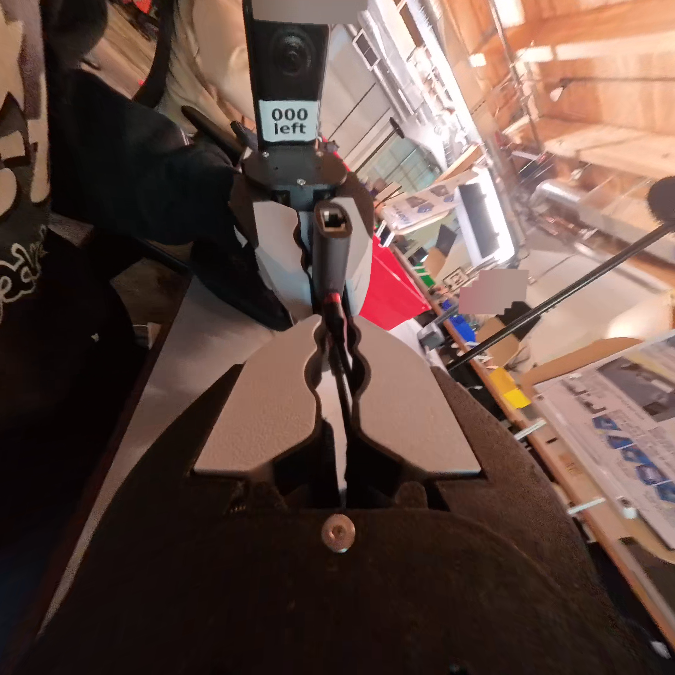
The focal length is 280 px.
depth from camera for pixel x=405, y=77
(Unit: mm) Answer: Roughly 4961 millimeters
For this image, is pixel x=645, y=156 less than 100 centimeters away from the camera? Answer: No
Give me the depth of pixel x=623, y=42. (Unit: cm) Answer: Roughly 230.4 centimeters
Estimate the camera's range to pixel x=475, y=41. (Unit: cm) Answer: Roughly 404.2 centimeters
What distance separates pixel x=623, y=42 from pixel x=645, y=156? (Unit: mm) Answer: Roughly 1217 millimeters
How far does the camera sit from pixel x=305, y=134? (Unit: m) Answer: Roughly 0.208 meters
